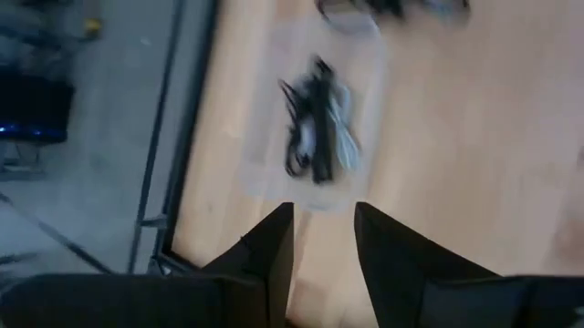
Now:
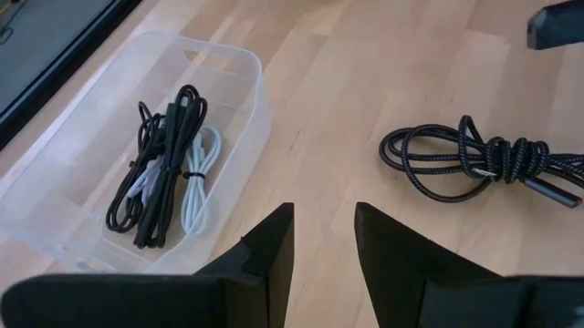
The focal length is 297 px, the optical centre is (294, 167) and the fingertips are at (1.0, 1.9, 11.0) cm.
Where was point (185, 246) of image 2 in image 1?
[348, 178]
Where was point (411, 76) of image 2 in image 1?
out of view
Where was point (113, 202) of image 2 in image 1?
[286, 157]
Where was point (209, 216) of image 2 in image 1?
[360, 154]
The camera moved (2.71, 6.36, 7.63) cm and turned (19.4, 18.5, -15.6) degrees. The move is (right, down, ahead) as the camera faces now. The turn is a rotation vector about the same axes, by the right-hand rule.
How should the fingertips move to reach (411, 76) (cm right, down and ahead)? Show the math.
In image 1: out of view, so can't triangulate
Depth ≈ 32.1 cm
Right of the camera ≈ 12.8 cm
Down from the camera ≈ -10.0 cm
From the fingertips = (right, down, depth) − fingertips = (12.8, -10.0, 32.1) − (1.0, 1.9, 11.0) = (11.8, -11.9, 21.1) cm
Between the fingers? no
